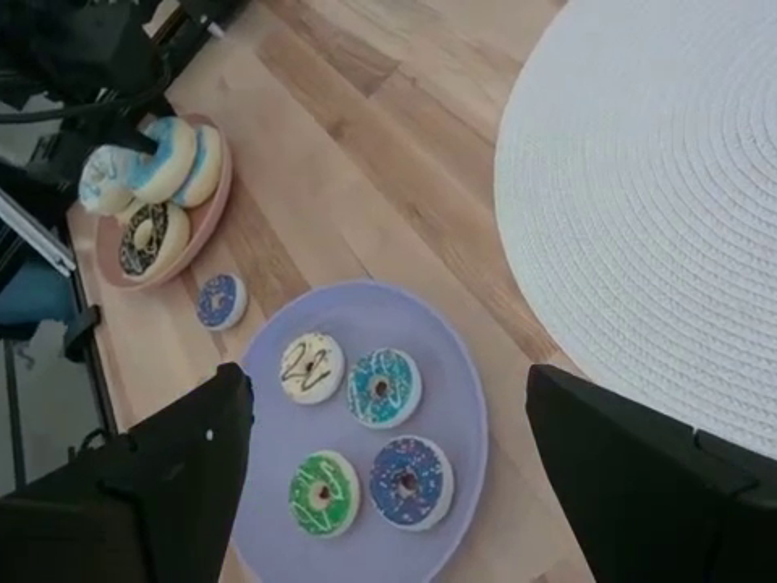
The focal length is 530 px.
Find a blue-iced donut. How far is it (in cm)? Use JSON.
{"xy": [413, 475], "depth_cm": 29.3}
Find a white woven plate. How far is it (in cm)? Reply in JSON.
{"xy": [675, 162], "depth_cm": 28.2}
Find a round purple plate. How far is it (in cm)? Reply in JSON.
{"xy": [366, 313], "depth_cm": 35.3}
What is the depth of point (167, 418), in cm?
8.0
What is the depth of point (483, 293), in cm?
32.1
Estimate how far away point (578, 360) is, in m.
0.277
